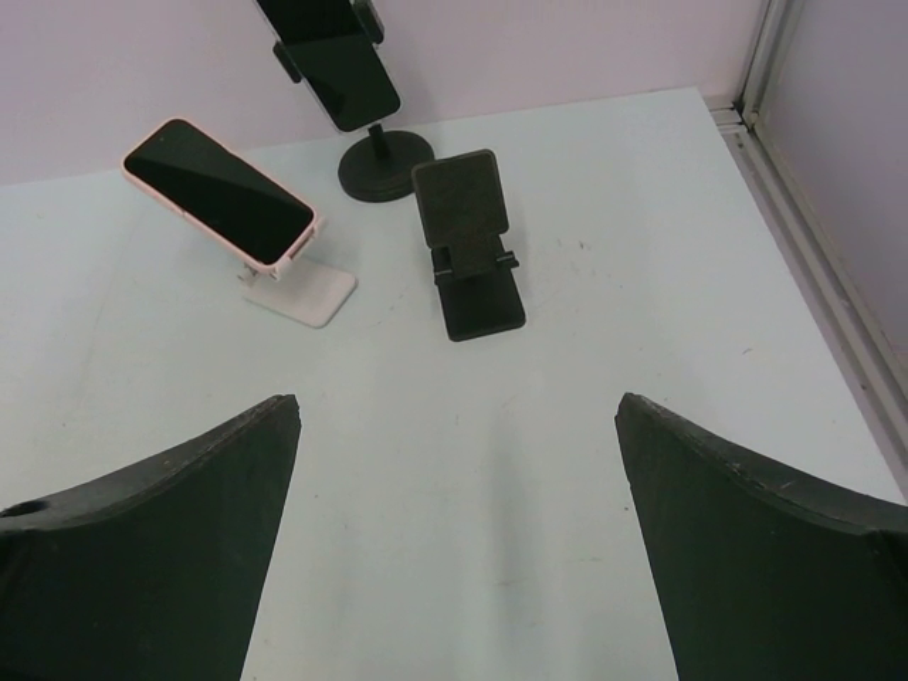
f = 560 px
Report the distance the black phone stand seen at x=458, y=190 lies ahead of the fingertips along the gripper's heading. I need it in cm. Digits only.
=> 28.8
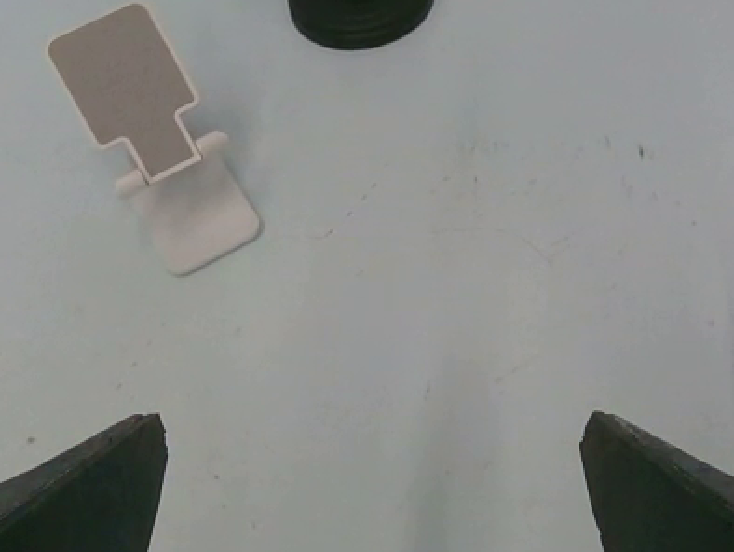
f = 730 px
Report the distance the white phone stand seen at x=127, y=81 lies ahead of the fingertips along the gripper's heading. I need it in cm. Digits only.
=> 28.9
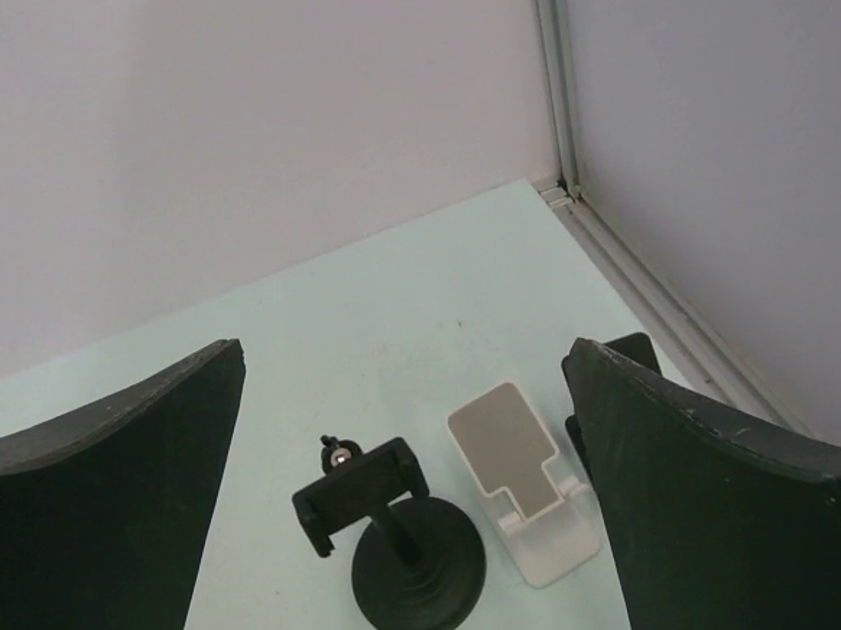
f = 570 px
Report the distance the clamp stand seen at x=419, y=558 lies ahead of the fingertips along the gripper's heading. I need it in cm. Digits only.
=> 3.3
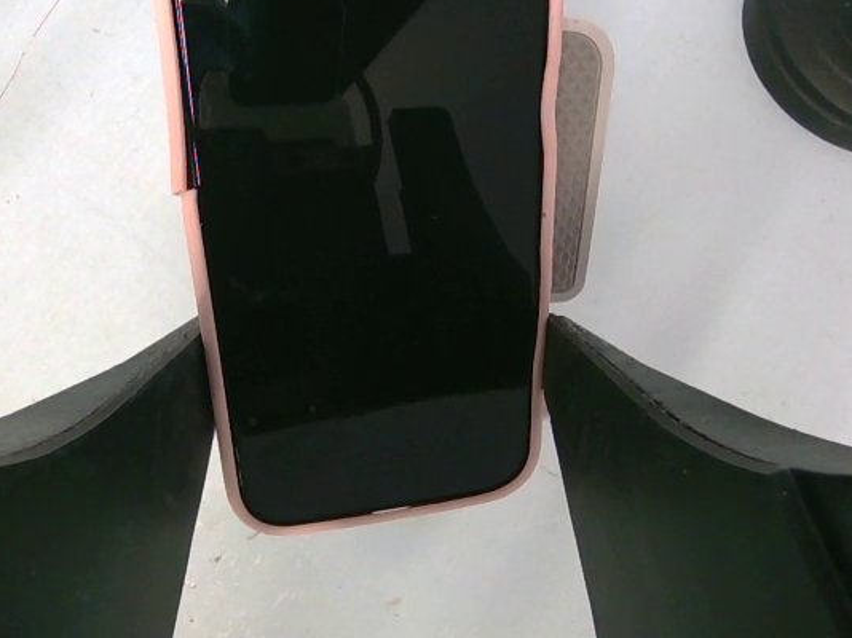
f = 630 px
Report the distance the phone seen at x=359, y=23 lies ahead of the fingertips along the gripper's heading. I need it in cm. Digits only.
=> 2.4
